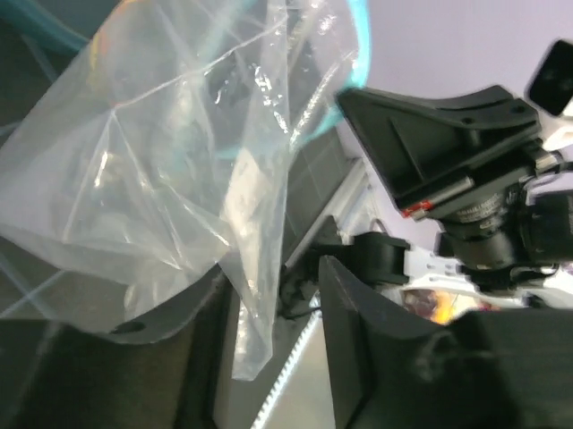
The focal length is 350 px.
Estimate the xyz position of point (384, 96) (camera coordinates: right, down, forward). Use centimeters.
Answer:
(5.9, -7.3, 21.3)

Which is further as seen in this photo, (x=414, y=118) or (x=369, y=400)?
(x=414, y=118)

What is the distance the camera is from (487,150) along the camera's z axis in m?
0.22

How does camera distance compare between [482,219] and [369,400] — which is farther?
[482,219]

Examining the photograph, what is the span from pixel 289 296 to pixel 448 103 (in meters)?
0.35

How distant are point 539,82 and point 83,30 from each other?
0.36 metres

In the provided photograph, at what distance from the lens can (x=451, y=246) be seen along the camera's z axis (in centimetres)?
30.1

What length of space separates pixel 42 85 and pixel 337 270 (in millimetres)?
283

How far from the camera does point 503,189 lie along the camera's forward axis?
24.2 centimetres

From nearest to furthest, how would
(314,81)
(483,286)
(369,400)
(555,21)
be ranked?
(369,400), (314,81), (483,286), (555,21)

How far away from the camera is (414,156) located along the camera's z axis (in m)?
0.23

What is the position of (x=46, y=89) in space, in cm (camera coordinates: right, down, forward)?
(-18.8, -9.9, 27.1)

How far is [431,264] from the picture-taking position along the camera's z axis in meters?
0.48

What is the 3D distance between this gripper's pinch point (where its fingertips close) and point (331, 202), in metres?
0.49

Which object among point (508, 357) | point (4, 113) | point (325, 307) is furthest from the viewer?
point (4, 113)

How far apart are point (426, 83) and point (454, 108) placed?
17.61 inches

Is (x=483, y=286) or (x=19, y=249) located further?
(x=483, y=286)

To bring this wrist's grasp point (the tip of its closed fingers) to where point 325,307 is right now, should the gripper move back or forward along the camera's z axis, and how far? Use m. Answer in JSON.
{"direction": "back", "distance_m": 0.026}

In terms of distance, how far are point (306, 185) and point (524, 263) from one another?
343mm

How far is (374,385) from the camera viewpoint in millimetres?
61

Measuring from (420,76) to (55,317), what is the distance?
24.98 inches

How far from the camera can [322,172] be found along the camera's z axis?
61.7 cm

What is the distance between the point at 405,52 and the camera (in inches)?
23.98

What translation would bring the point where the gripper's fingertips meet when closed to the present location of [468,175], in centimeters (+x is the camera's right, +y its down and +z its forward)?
(12.0, -4.4, 7.5)

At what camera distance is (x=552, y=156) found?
213mm

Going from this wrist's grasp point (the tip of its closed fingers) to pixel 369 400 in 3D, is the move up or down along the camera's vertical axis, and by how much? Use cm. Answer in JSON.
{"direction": "down", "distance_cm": 1.8}

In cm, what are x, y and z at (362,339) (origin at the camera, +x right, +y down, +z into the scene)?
(1.4, 2.4, 6.8)
